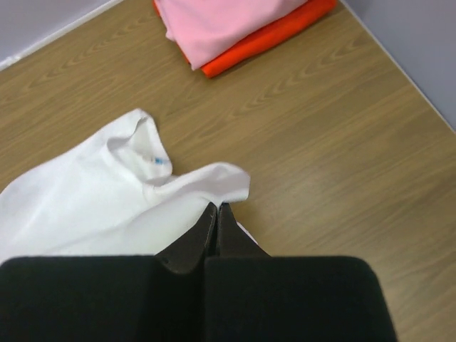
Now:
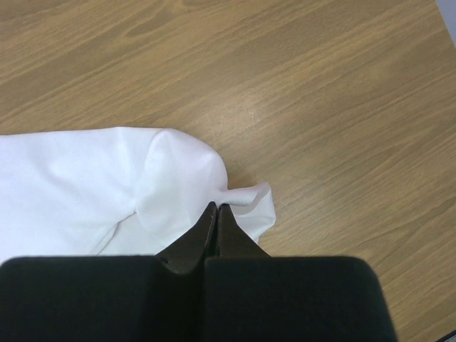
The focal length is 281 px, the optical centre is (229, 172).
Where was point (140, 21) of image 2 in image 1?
[206, 128]
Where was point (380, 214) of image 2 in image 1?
[399, 257]
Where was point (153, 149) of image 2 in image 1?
hidden
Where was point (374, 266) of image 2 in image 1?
[401, 305]
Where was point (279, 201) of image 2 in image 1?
[308, 246]
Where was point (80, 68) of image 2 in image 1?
[170, 159]
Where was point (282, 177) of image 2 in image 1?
[309, 226]
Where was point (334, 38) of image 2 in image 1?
[339, 124]
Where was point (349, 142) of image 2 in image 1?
[361, 197]
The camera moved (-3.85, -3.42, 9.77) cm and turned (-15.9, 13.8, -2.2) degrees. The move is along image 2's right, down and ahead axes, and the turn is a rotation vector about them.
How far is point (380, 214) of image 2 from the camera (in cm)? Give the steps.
Same point in image 1: (399, 257)
Lens distortion: small
Without the rotation = (399, 257) rotated by (15.9, -13.8, 2.2) degrees = (310, 176)
Parallax in x = 310 - 380 = -70 px
Pixels from centre = 310 - 229 = 81 px
Depth = (focal length * move right - pixels from centre * move ahead) / parallax = (281 * (-3.85) - 81 * 9.77) / (-70) = (-1081.85 - 791.37) / (-70) = -1873.22 / (-70) = 26.8 cm
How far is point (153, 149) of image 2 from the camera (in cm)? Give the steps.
Same point in image 1: hidden, so can't triangulate
Depth ≈ 23.4 cm
